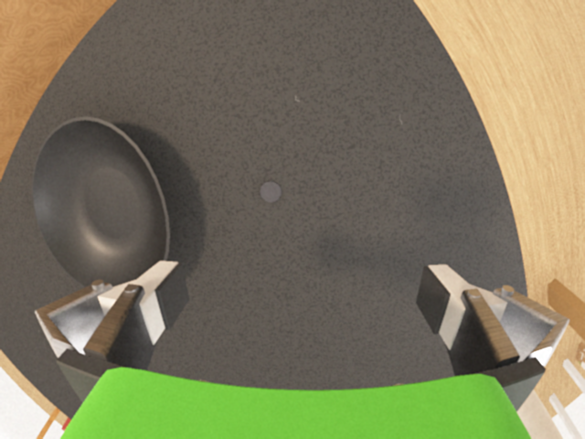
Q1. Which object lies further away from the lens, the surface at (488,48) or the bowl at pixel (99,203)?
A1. My answer is the surface at (488,48).

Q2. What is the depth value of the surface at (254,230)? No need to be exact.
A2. 0.26m or so.

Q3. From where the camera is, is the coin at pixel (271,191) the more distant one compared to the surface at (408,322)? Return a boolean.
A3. false

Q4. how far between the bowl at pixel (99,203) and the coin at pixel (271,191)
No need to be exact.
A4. About 0.19m apart.

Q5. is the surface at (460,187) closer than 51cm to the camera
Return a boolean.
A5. true

